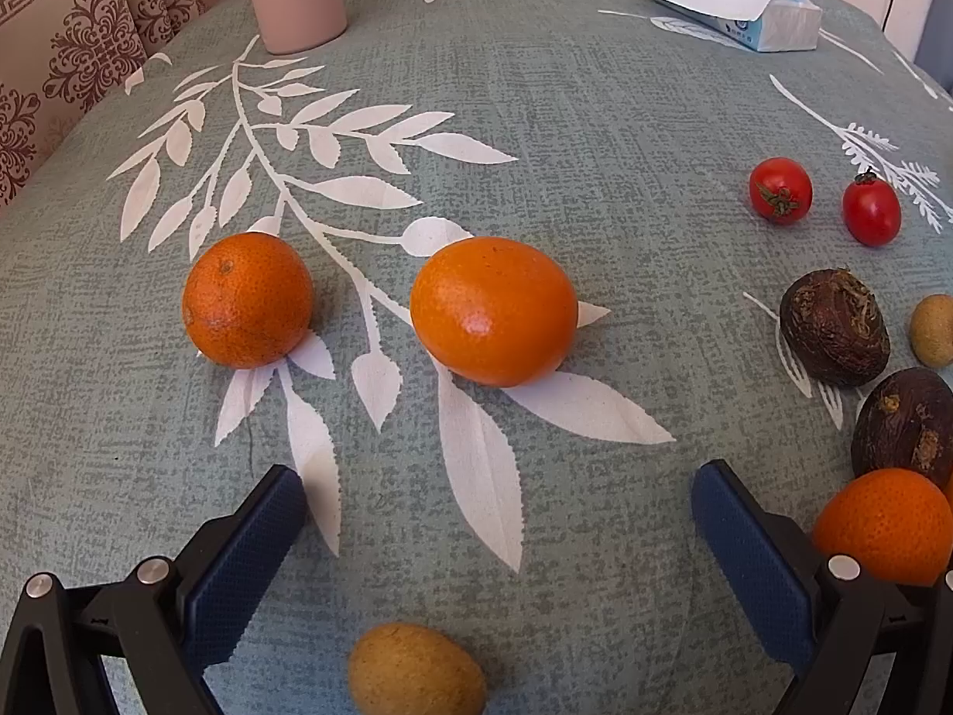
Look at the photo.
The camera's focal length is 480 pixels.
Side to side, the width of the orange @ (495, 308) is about 0.040 m.
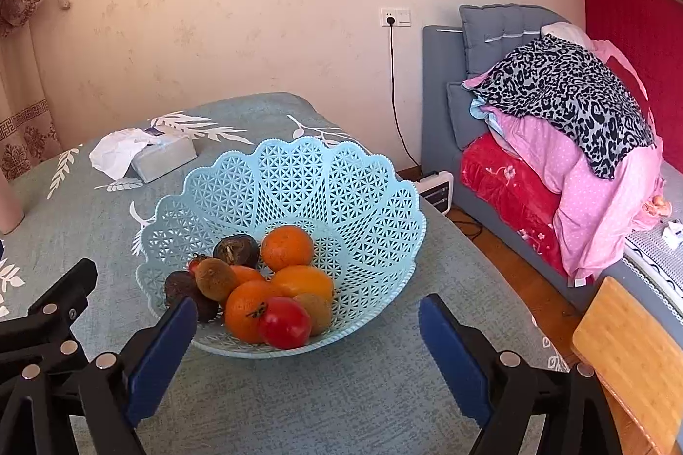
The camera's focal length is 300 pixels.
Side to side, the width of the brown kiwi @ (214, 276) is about 0.027 m.
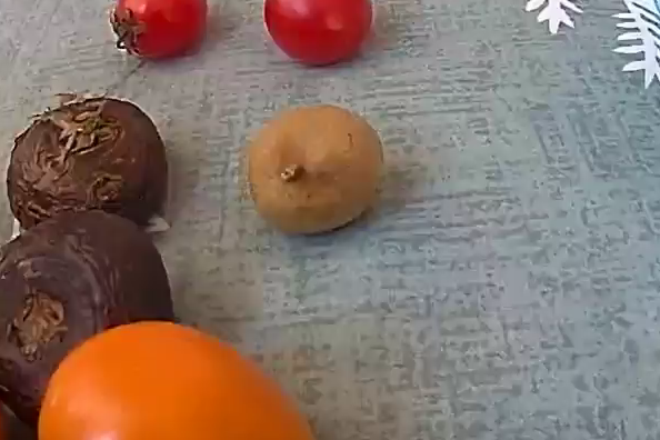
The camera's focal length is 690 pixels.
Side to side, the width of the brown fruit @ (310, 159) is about 0.027 m.
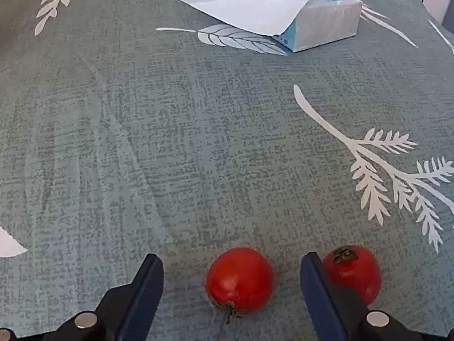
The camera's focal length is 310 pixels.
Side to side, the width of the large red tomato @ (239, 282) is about 0.026 m.
